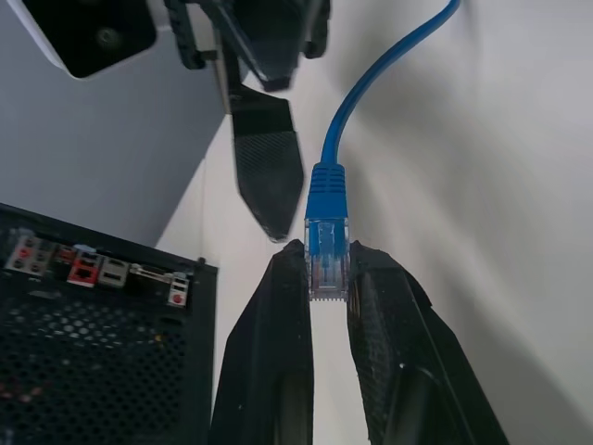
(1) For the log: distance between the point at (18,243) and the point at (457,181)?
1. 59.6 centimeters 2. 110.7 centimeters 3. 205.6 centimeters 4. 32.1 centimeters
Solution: 4.
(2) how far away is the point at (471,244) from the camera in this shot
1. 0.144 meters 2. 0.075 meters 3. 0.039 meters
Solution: 1.
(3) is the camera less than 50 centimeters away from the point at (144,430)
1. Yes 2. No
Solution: 1.
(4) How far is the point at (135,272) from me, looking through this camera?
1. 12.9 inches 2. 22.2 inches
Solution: 1.
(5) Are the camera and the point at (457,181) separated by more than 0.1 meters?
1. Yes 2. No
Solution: 1.
